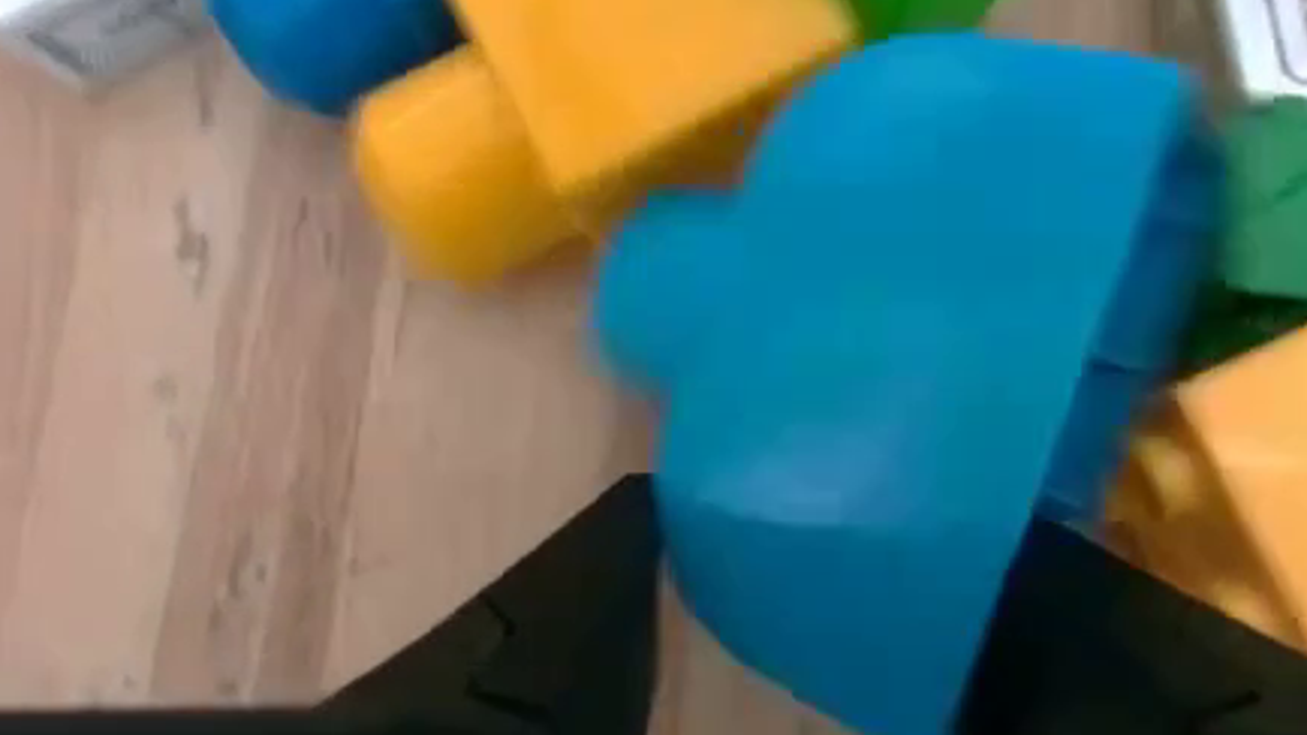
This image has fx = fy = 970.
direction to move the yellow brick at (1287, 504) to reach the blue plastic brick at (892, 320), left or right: left
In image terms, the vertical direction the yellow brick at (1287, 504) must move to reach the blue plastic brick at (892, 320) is up.
